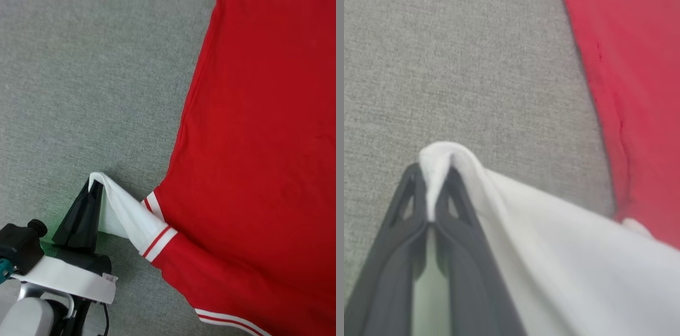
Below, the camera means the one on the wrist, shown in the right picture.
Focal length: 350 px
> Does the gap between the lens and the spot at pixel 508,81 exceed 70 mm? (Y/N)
Y.
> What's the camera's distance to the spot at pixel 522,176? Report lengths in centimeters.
Around 13.5 cm.
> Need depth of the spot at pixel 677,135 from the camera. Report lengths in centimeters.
Approximately 17.9 cm.
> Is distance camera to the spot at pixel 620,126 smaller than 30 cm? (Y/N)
Y.
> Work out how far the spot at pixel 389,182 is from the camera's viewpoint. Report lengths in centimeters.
Maybe 11.5 cm.
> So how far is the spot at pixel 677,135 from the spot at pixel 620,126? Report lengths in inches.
I'd say 1.2 in.
